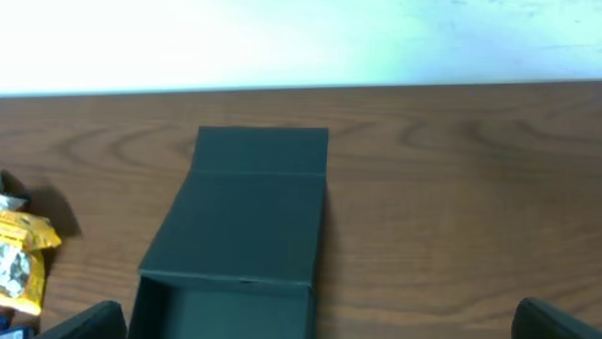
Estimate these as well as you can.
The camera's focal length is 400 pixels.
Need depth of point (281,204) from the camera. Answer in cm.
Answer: 53.1 centimetres.
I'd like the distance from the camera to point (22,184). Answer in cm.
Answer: 63.0 centimetres.
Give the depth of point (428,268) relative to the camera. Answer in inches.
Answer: 19.6 inches.
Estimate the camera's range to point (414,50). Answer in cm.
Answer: 58.1 centimetres.
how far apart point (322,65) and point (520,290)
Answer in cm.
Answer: 41.5 centimetres.
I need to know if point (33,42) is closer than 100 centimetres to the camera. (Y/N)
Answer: Y.
